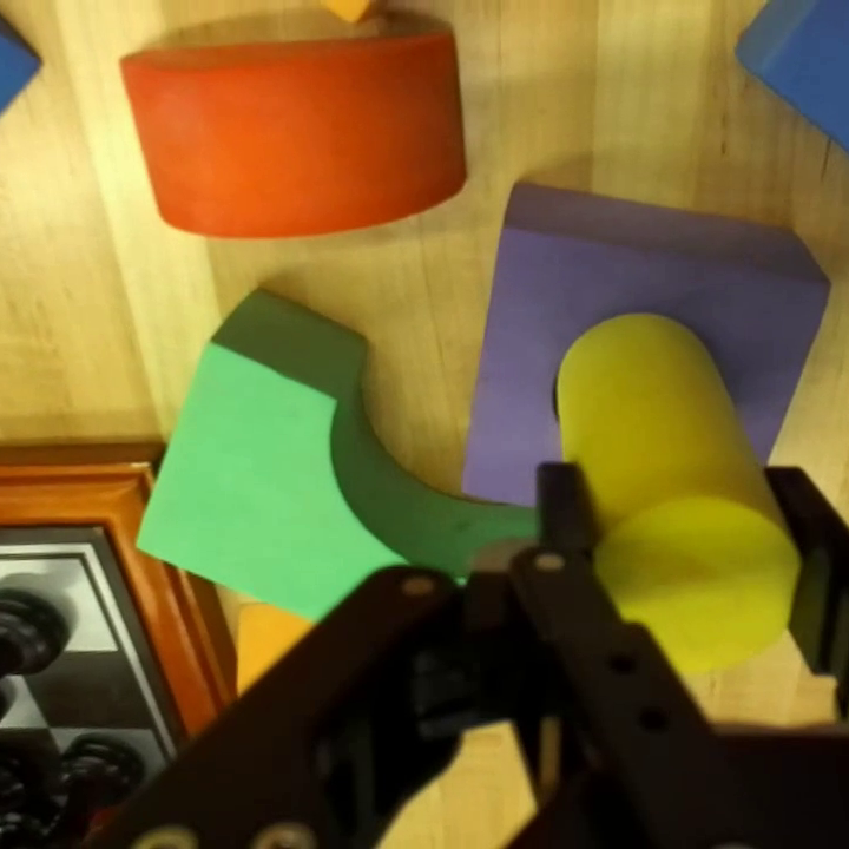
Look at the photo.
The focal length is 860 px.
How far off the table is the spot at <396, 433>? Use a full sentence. Measured up from the table, the spot at <396, 433> is at 0.0 cm.
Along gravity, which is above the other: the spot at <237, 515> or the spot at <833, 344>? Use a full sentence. The one that's higher is the spot at <237, 515>.
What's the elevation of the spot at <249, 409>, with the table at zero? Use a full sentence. Relative to the table, the height of the spot at <249, 409> is 3.9 cm.
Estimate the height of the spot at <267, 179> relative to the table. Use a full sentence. The spot at <267, 179> is 4.0 cm above the table.
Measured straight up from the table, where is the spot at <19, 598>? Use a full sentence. The spot at <19, 598> is 2.3 cm above the table.
